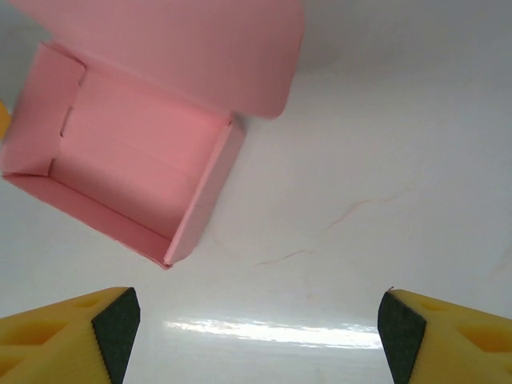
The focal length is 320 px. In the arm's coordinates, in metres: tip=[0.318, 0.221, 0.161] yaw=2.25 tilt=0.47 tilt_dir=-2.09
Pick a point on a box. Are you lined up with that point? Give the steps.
Box: at (128, 184)
Where the gripper would land: (292, 230)
Error right in the picture ≈ -0.134 m
Error up in the picture ≈ 0.034 m
Picture right, in the arm's axes = (cos(yaw), sin(yaw)) = (cos(2.25), sin(2.25)) = (-0.628, 0.778)
Picture up, in the arm's axes = (-sin(yaw), cos(yaw)) = (-0.778, -0.628)
Move = error right × picture right + error up × picture up = -0.134 × (-0.628, 0.778) + 0.034 × (-0.778, -0.628) = (0.058, -0.126) m
New position = tip + move = (0.318, 0.221) + (0.058, -0.126) = (0.376, 0.095) m
Distance to move = √(0.058² + (-0.126)²) = 0.139 m
Lined up (within 0.02 m)? 0.139 ≥ 0.02, so no
